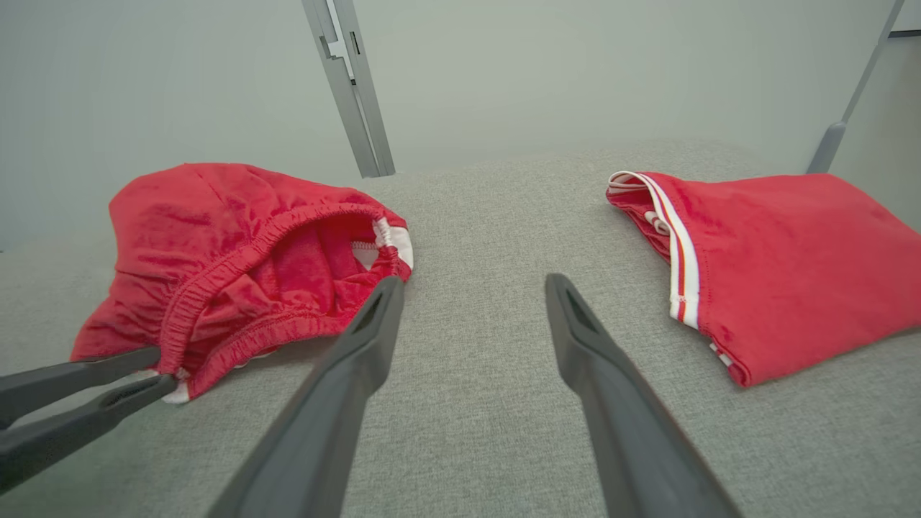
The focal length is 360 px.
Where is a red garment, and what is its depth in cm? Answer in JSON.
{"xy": [245, 279], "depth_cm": 20.9}
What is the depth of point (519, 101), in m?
0.675
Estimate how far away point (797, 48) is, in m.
0.623
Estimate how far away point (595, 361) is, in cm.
7.8
